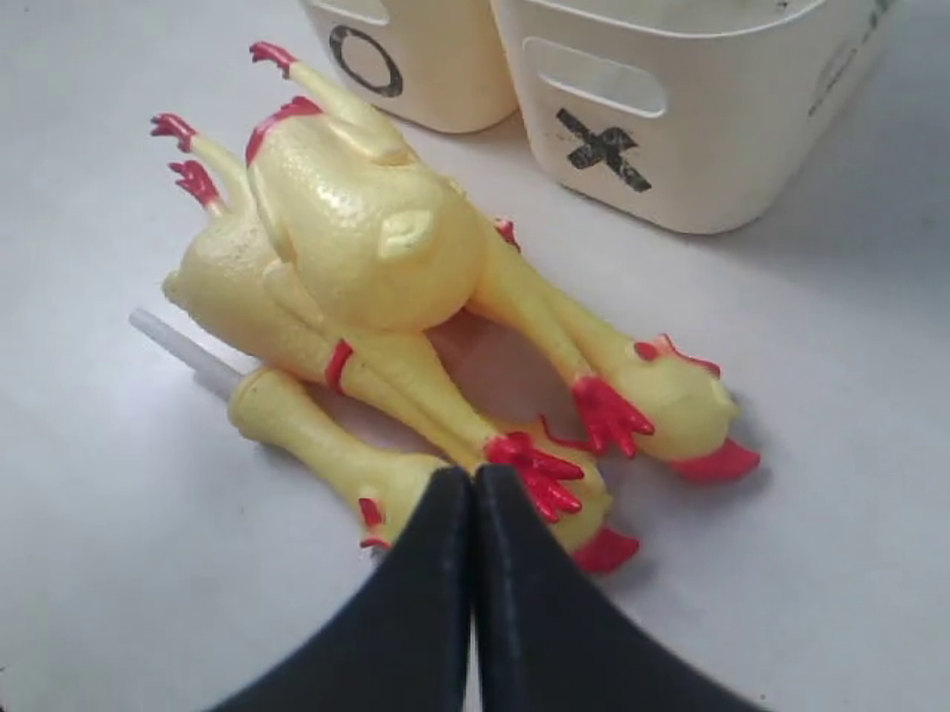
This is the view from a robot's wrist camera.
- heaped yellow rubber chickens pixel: [373, 252]
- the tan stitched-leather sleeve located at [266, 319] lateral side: Can't see any tan stitched-leather sleeve.
